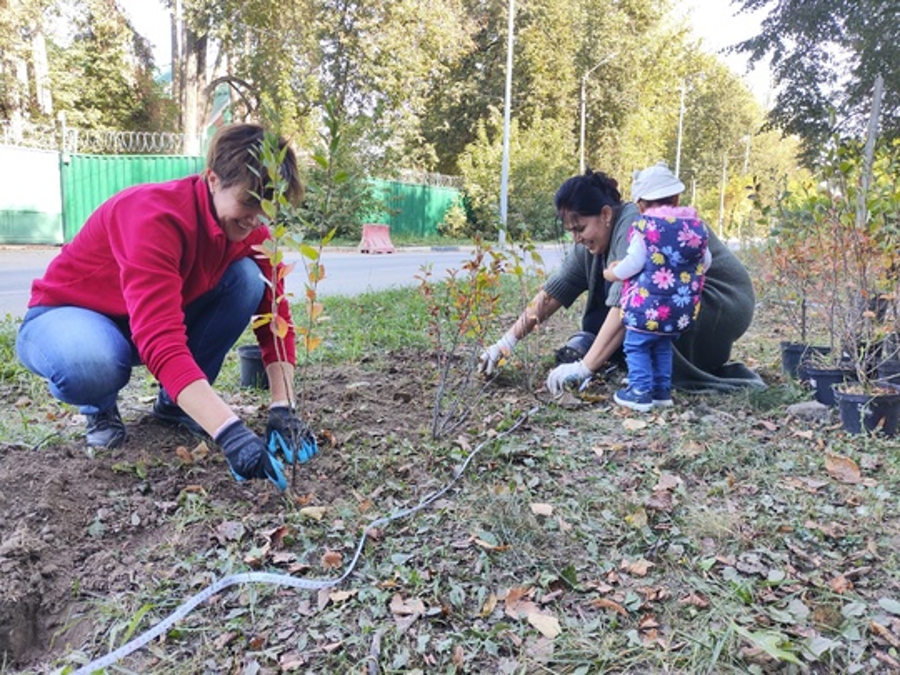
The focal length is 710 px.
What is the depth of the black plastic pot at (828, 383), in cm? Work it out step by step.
Edge pixels: (807, 373), (856, 373)
Real size ≈ 21.1 cm
Size in the image = 856 - 807 = 49 px
Depth = focal length · real size / size in the image = 710 · 21.1 / 49 = 305.7 cm
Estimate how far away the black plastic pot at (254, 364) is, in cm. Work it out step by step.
Edge pixels: (250, 344), (254, 389)
Real size ≈ 21.2 cm
Size in the image = √((254 - 250)² + (389 - 344)²) = 45 px
Depth = focal length · real size / size in the image = 710 · 21.2 / 45 = 334.5 cm
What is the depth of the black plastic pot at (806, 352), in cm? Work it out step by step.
Edge pixels: (780, 351), (830, 351)
Real size ≈ 25.0 cm
Size in the image = 830 - 780 = 50 px
Depth = focal length · real size / size in the image = 710 · 25.0 / 50 = 355.0 cm
